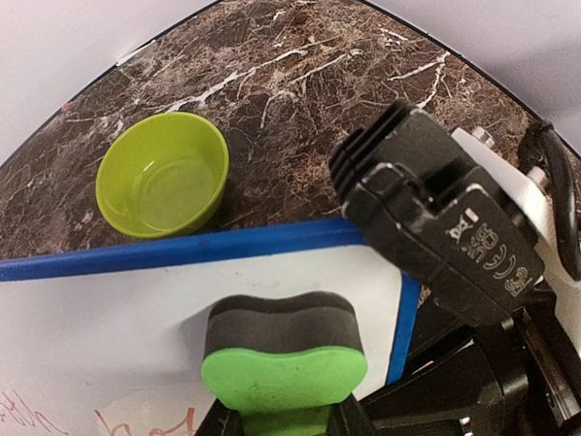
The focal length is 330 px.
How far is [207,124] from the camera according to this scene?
260 millimetres

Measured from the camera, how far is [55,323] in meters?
0.086

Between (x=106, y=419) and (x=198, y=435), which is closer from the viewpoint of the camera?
(x=198, y=435)

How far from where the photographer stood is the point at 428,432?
0.343 feet

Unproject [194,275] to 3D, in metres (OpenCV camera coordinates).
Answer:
(-0.024, 0.015, 0.082)

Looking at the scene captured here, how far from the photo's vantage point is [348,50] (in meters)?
0.364

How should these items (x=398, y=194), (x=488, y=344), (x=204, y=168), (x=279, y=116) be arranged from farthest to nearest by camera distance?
(x=279, y=116)
(x=204, y=168)
(x=488, y=344)
(x=398, y=194)

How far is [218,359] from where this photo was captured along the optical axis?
67 millimetres

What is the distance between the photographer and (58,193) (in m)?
0.298

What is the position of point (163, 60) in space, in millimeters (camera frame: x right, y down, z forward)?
(-157, -198, 365)

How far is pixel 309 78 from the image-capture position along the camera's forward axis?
34.5 centimetres

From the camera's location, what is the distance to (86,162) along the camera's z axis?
311mm

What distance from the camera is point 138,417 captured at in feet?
0.351

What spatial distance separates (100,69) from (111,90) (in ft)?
0.243

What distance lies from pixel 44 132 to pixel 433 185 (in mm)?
444

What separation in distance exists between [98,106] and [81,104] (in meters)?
0.032

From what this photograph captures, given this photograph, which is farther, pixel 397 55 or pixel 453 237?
pixel 397 55

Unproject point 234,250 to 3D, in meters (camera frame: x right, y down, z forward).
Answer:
(-0.013, 0.008, 0.079)

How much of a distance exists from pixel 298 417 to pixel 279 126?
0.927ft

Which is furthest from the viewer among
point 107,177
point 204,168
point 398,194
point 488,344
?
point 204,168

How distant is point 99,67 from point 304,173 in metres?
0.334

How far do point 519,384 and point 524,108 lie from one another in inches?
15.46

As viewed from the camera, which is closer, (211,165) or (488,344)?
(488,344)
